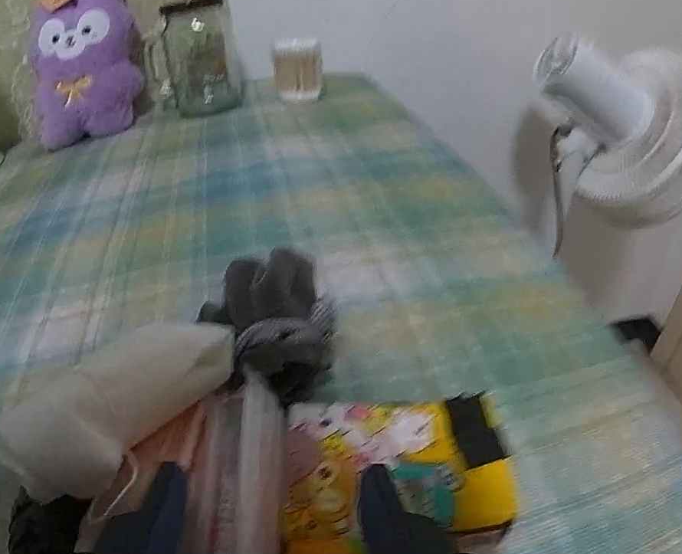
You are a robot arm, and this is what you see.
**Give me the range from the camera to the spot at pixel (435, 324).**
About 220 millimetres.

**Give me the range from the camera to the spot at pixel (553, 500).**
About 147 millimetres.

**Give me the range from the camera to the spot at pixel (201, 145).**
About 418 millimetres.

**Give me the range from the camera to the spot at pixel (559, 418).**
About 176 millimetres.

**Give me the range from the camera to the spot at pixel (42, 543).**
About 107 millimetres.

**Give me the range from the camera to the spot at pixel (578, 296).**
About 236 millimetres.

